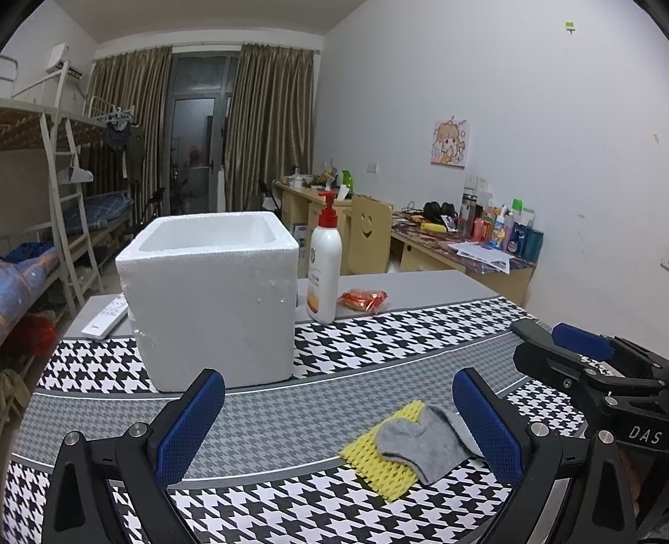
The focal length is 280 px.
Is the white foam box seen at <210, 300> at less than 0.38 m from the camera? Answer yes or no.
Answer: Yes
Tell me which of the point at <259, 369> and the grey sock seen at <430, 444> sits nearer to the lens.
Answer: The grey sock seen at <430, 444> is the nearer one.
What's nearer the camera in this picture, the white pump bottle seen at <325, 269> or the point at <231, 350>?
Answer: I'd say the point at <231, 350>.
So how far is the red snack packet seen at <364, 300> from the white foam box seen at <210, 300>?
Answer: 0.290 m
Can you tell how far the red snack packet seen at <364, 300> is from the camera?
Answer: The red snack packet seen at <364, 300> sits about 0.469 m away.
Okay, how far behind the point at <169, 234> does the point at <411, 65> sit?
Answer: Close to 1.325 m.
